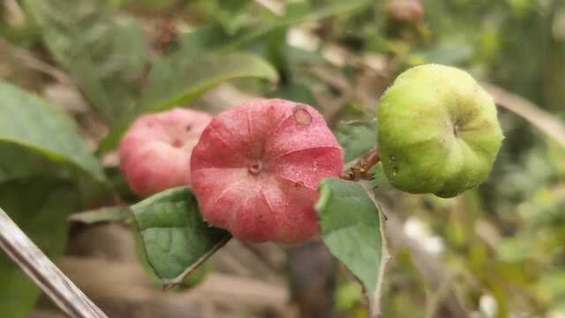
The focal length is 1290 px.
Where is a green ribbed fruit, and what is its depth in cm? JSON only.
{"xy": [437, 132], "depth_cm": 9.7}
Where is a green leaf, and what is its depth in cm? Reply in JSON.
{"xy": [187, 84], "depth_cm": 14.5}
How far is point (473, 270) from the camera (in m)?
0.170
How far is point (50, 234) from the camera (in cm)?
14.0
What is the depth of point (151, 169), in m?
0.118
